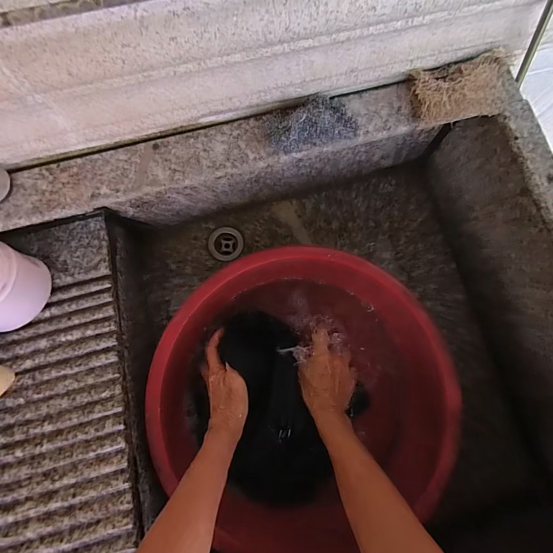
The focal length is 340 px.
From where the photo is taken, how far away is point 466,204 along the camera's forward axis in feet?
1.668

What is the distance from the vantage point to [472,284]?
1.762 feet

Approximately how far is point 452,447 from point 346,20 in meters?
0.462

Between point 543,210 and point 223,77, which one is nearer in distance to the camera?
point 223,77

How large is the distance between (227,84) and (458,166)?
1.202ft

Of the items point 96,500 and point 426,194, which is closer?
point 96,500

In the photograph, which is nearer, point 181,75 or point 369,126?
point 181,75

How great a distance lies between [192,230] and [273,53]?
336 millimetres

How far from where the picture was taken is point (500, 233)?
0.458 m

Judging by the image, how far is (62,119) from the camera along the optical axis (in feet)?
1.075

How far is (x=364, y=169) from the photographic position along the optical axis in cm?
57.5

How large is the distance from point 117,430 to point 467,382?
51.1 cm

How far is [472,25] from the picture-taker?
13.32 inches

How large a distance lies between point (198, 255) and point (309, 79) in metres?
0.325

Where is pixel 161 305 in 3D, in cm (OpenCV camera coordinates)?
(-18.9, 4.7, 55.4)

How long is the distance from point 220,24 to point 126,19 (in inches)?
2.73

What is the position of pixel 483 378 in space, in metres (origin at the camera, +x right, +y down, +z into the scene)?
(0.328, 0.162, 0.530)

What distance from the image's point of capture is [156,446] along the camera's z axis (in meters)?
0.402

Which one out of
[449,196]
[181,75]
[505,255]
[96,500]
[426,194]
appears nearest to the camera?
[181,75]

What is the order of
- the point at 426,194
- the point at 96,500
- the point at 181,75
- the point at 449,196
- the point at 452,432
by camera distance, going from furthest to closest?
the point at 426,194 > the point at 449,196 > the point at 452,432 > the point at 96,500 > the point at 181,75

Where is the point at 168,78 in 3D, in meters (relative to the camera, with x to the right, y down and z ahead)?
(-0.099, -0.183, 0.309)

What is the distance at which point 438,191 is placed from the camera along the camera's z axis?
0.566 meters

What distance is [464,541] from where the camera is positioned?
430 mm
